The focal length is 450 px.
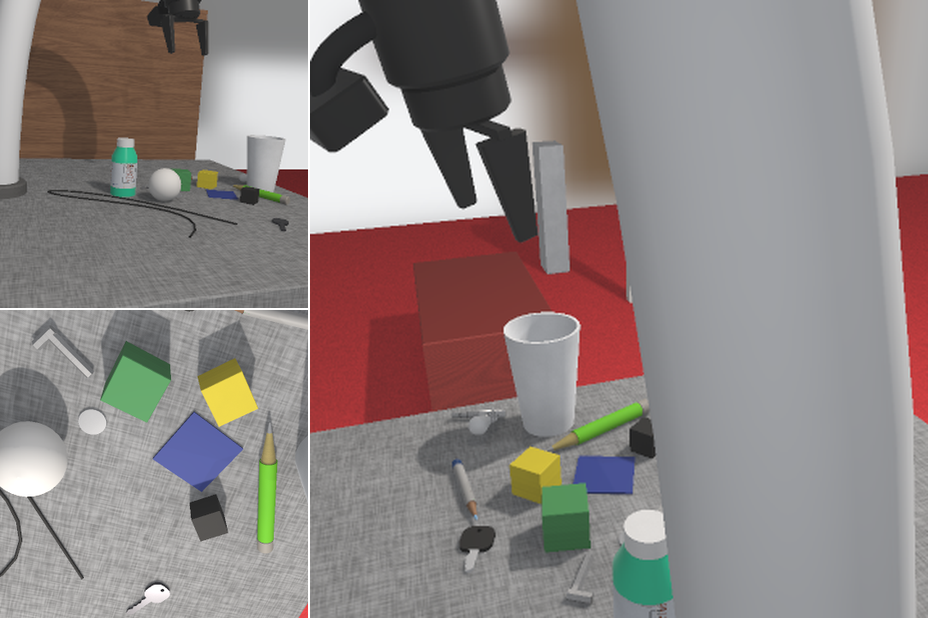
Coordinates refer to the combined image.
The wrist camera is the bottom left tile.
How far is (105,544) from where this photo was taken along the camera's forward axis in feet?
1.397

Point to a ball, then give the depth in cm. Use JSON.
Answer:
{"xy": [27, 459], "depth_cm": 32.0}

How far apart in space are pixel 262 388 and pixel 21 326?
0.603 feet

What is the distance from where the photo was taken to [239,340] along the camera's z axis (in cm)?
32.9

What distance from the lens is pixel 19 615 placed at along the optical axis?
47.2cm

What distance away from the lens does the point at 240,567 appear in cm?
44.1

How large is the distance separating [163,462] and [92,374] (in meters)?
0.093

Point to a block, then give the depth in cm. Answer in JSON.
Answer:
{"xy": [227, 392], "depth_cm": 31.6}

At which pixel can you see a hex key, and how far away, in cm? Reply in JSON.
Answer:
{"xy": [63, 348], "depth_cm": 32.7}

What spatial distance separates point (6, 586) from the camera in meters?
0.452

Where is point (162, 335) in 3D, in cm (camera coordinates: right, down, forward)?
(0.6, -9.4, 32.8)

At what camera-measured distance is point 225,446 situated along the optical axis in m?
0.371

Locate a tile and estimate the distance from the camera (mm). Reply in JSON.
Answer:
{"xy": [198, 452], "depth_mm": 374}

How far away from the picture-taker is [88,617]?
47.4 cm

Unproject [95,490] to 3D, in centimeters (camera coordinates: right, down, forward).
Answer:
(-5.1, 2.3, 39.5)

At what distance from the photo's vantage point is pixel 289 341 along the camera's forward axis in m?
0.328

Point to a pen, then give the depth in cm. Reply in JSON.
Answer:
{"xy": [292, 320], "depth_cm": 31.1}

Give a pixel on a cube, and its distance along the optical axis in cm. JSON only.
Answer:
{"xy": [136, 382], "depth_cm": 30.8}
